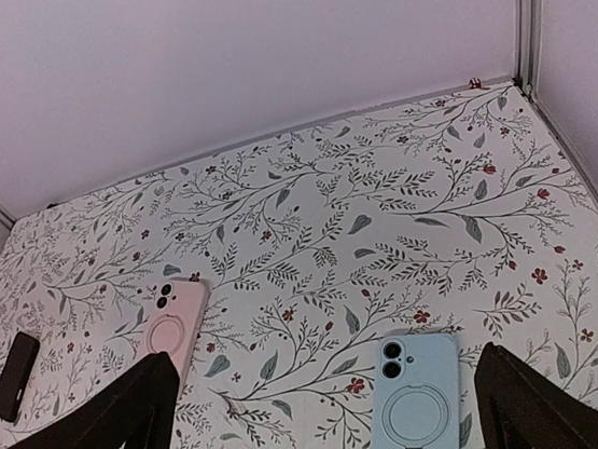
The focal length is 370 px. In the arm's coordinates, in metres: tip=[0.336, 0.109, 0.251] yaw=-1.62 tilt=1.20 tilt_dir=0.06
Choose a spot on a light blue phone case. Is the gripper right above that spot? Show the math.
Light blue phone case: pixel (417, 403)
Where the gripper would land: (401, 429)
Gap right in the picture ≈ 0.016 m
Gap up in the picture ≈ 0.022 m
Picture right, in the arm's axes = (cos(yaw), sin(yaw)) = (cos(-1.62), sin(-1.62)) = (-0.049, -0.999)
Picture up, in the arm's axes = (-sin(yaw), cos(yaw)) = (0.999, -0.049)
Move = gap right × picture right + gap up × picture up = 0.016 × (-0.049, -0.999) + 0.022 × (0.999, -0.049) = (0.021, -0.017) m
Target = tip + move = (0.336, 0.109) + (0.021, -0.017) = (0.357, 0.092) m
Length of the move = √(0.021² + (-0.017)²) = 0.027 m
Lined up (within 0.02 m)? 0.027 ≥ 0.02, so no
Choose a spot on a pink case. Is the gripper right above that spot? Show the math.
Pink case: pixel (172, 327)
Where the gripper would land: (401, 429)
Gap right in the picture ≈ -0.247 m
Gap up in the picture ≈ 0.117 m
Picture right, in the arm's axes = (cos(yaw), sin(yaw)) = (cos(-1.62), sin(-1.62)) = (-0.049, -0.999)
Picture up, in the arm's axes = (-sin(yaw), cos(yaw)) = (0.999, -0.049)
Move = gap right × picture right + gap up × picture up = -0.247 × (-0.049, -0.999) + 0.117 × (0.999, -0.049) = (0.129, 0.241) m
Target = tip + move = (0.336, 0.109) + (0.129, 0.241) = (0.465, 0.350) m
Length of the move = √(0.129² + 0.241²) = 0.273 m
Lined up (within 0.02 m)? 0.273 ≥ 0.02, so no
